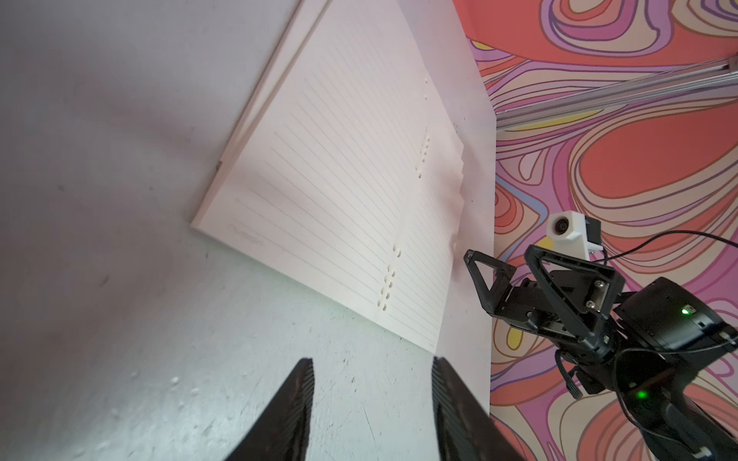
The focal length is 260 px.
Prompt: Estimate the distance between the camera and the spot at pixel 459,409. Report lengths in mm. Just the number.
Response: 69

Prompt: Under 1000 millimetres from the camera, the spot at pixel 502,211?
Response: yep

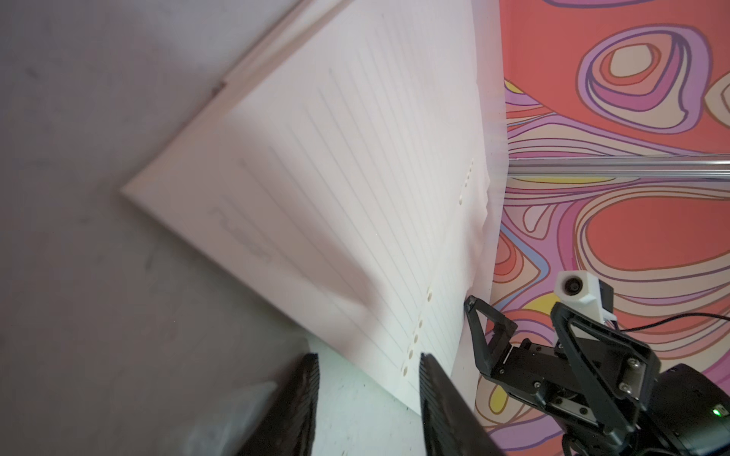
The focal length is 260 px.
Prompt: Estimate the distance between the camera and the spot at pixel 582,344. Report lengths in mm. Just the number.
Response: 213

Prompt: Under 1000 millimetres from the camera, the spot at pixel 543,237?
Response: yep

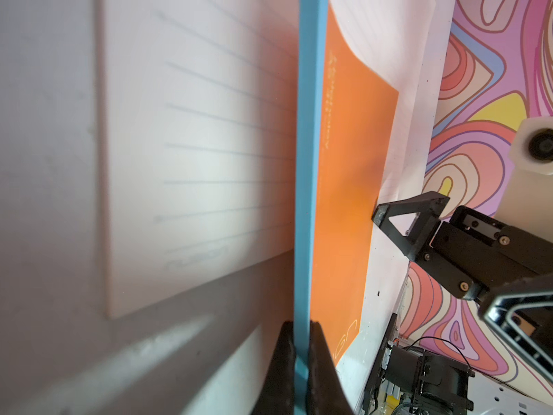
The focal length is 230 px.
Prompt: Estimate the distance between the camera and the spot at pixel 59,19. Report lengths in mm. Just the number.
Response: 38

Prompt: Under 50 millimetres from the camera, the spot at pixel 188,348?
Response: nope

